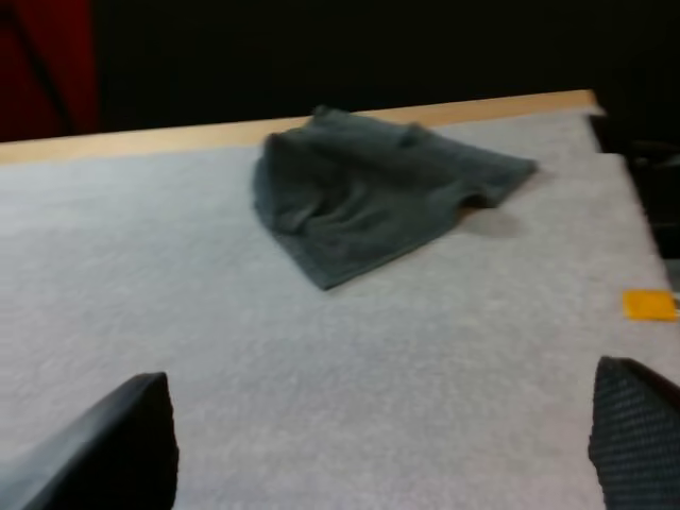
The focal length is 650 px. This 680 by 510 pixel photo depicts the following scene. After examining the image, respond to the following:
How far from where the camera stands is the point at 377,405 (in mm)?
457

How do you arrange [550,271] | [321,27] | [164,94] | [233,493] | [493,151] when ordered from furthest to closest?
1. [164,94]
2. [321,27]
3. [493,151]
4. [550,271]
5. [233,493]

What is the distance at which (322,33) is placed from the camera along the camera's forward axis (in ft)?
3.386

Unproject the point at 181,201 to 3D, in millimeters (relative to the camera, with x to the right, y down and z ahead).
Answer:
(-176, -68, 688)

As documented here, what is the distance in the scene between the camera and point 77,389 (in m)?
0.513

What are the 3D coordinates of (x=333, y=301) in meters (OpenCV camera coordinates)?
(-0.012, 0.030, 0.541)

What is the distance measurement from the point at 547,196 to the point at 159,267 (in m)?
0.369

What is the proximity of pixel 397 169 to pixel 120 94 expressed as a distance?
2.762 feet

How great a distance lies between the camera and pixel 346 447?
17.14 inches

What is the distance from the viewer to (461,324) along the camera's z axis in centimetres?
50.1

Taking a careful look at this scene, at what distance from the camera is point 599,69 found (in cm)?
102.4

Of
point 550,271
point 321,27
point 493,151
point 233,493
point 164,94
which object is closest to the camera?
point 233,493

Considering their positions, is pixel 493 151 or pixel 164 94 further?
pixel 164 94

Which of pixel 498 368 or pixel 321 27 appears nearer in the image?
pixel 498 368

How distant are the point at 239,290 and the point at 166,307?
0.214 ft

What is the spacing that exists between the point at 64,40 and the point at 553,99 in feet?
3.315

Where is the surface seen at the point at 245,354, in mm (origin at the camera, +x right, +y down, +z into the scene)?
(-80, 71, 512)

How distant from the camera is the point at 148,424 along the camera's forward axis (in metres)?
0.096

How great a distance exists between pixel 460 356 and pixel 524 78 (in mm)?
703

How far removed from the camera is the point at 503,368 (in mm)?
465

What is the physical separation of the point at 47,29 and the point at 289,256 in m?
0.999

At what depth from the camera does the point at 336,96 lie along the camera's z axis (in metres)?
1.115
